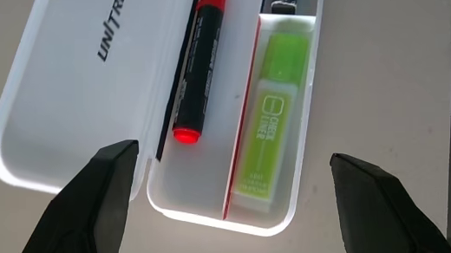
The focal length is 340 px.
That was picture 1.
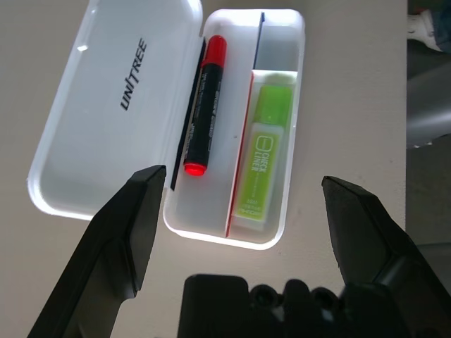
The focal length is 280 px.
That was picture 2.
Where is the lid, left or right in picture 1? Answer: Left
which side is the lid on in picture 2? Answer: Left
